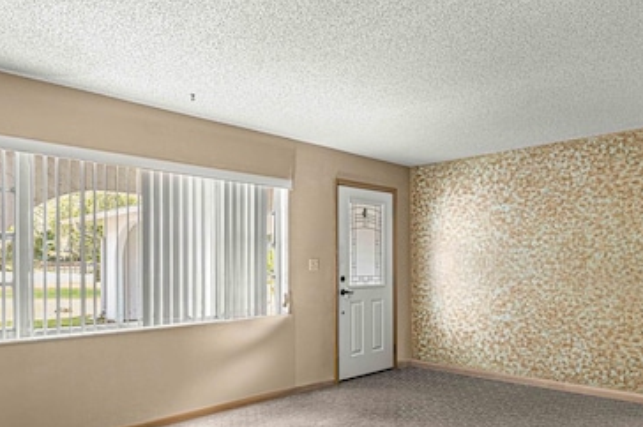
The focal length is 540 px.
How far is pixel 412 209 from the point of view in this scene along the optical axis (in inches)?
268

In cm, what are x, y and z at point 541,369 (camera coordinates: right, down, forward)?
(226, 161, 541)

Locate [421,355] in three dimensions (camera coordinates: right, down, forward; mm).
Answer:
(1225, 1751, 6498)

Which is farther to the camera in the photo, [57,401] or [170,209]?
[170,209]

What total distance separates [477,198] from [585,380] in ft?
7.24

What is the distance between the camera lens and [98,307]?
3.92 m

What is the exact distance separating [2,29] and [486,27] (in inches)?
99.0

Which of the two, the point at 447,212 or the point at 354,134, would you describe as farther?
the point at 447,212

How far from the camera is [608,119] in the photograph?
15.2 ft

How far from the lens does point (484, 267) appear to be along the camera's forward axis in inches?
235

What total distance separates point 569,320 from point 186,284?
3673 millimetres

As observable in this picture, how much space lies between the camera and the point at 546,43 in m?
3.10

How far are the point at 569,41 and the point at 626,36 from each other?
0.91 feet

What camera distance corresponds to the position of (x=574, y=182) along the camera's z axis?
536 cm

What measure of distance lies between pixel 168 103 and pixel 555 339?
4.23m

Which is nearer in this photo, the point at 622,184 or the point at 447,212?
the point at 622,184

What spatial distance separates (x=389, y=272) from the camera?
640 centimetres

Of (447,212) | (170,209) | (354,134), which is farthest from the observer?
(447,212)

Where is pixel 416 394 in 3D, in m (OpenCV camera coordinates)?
(0.92, 1.76, 5.10)

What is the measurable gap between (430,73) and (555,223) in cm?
270

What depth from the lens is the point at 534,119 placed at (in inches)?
183

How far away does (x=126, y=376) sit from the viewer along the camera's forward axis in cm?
399

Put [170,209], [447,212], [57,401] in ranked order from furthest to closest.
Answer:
1. [447,212]
2. [170,209]
3. [57,401]
